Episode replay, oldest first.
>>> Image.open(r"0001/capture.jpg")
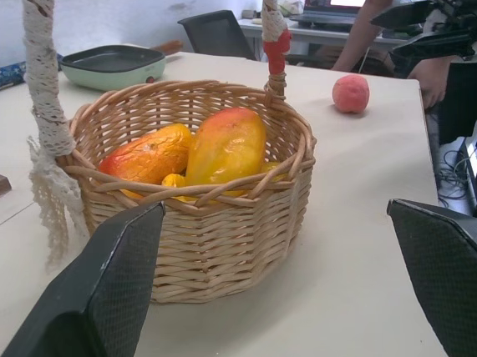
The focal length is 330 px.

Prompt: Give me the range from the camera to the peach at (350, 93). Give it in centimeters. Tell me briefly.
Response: Maybe 54.4 cm.

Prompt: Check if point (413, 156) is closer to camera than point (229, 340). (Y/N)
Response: N

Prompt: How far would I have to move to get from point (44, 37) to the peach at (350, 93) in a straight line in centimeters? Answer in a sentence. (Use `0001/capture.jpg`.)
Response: I get 47.4 cm.

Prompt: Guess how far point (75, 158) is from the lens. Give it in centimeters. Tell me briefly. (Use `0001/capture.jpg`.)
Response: Depth: 19.4 cm.

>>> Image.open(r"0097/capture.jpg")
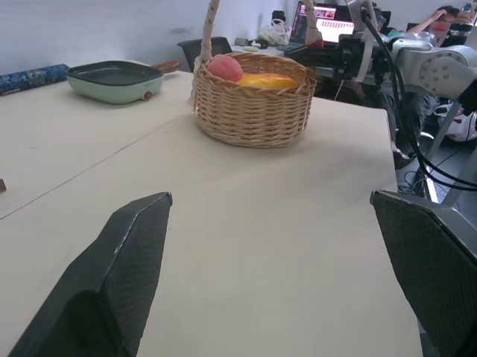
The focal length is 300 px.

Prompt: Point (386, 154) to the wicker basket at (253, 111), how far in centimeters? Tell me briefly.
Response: 25.9 cm or so.

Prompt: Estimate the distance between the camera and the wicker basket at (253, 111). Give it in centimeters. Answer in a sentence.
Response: That's 43.1 cm.

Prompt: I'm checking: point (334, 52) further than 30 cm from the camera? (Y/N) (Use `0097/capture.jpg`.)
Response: Y

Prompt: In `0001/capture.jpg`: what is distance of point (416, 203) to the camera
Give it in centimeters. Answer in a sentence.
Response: Its depth is about 9.0 cm.

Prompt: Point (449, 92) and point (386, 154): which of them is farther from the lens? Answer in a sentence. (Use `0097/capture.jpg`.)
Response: Point (386, 154) is the farther one.

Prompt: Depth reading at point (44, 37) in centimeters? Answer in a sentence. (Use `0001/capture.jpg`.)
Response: I'd estimate 16.9 cm.

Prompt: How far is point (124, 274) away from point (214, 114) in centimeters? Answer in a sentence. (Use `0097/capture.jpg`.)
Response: That's roughly 41.5 cm.

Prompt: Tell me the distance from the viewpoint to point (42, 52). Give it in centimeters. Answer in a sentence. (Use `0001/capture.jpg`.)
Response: It's roughly 17.2 cm from the lens.

